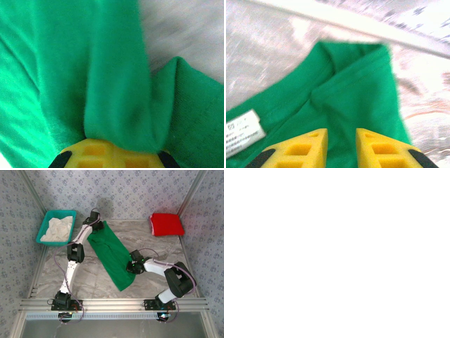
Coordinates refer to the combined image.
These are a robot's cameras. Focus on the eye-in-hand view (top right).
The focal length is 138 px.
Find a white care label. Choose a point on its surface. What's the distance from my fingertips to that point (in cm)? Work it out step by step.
Where the fingertips would meet: at (341, 135), depth ~ 9.3 cm
White care label: at (243, 133), depth ~ 9.4 cm
Ahead = object depth - fingertip depth = 9.4 - 9.3 = 0.1 cm
Right of the fingertips ~ -6.8 cm
Down from the fingertips ~ -0.1 cm
Straight-line distance = sqrt(ahead**2 + right**2 + down**2) = sqrt(0.1**2 + (-6.8)**2 + (-0.1)**2) = 6.8 cm
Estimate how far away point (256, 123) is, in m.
0.096
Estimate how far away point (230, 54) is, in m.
0.100
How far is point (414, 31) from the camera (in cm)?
18.7
